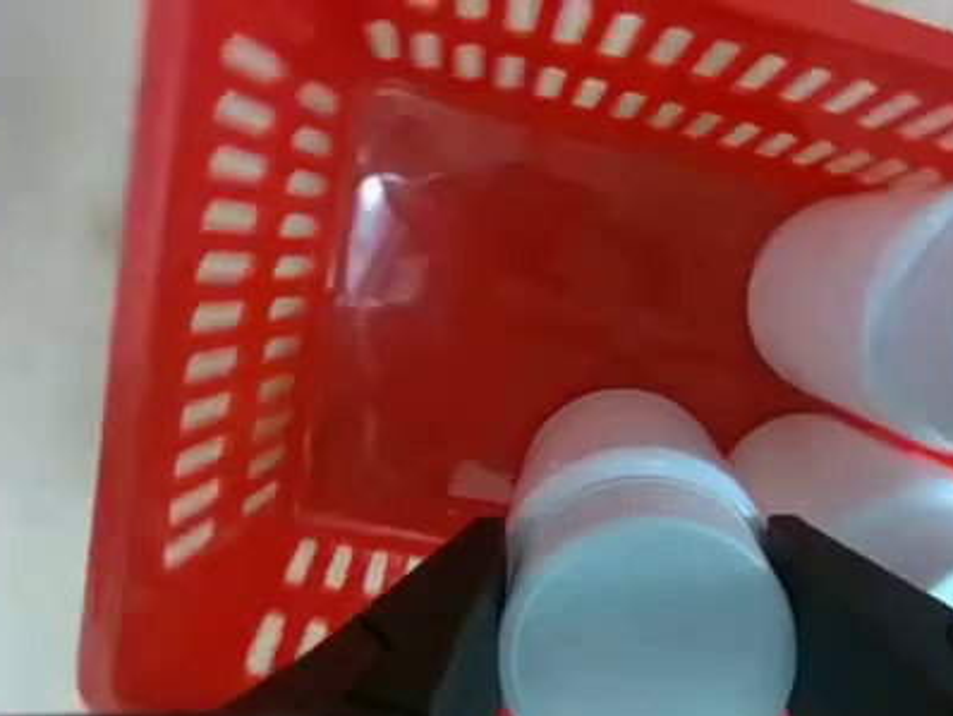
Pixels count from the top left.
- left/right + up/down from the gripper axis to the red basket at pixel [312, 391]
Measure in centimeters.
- 6.1 cm to the left and 1.0 cm up should do it.
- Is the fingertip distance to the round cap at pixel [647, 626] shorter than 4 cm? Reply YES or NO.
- YES
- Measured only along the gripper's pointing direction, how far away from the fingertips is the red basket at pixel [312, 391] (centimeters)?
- Approx. 4.7 cm.
